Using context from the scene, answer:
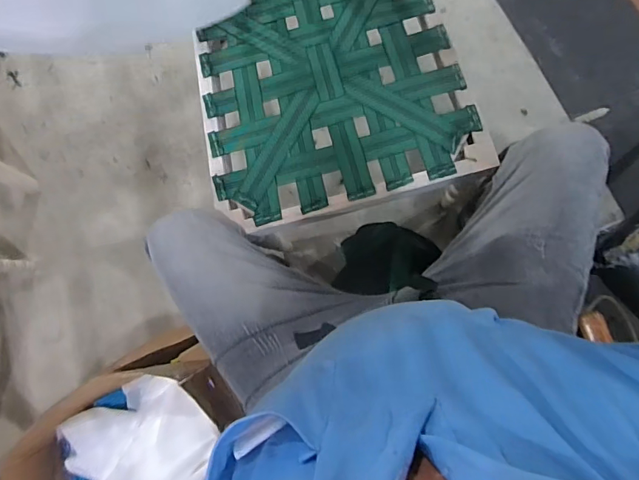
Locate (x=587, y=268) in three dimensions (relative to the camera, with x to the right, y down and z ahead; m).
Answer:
(0.348, 0.037, 0.564)

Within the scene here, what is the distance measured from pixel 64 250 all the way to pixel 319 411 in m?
1.174

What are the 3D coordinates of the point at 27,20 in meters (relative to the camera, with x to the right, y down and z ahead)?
(-0.283, -0.214, 0.441)

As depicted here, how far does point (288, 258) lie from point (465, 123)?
600 millimetres

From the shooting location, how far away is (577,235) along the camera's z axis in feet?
1.864

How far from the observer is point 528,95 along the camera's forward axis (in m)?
1.126

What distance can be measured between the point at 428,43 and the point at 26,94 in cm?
119.4

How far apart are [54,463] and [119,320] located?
37.1 cm

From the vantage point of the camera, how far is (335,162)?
29.16 inches

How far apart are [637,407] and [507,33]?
3.903 feet

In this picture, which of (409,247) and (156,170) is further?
(156,170)

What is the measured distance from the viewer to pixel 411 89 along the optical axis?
0.731 meters

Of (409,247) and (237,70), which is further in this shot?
(409,247)

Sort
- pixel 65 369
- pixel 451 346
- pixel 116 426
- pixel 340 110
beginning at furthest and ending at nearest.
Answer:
pixel 65 369 > pixel 116 426 > pixel 340 110 > pixel 451 346

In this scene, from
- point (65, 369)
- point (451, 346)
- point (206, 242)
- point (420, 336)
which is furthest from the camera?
point (65, 369)

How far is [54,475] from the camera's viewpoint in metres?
0.928

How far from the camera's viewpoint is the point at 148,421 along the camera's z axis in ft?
3.085

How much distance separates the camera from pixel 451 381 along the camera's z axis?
28.7cm

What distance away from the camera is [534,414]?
0.228 metres

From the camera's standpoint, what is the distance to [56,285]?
1245mm

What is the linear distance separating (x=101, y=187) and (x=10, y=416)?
623 mm

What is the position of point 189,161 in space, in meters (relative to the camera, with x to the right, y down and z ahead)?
(-0.349, -0.212, 1.222)

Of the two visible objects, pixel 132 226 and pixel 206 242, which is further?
pixel 132 226
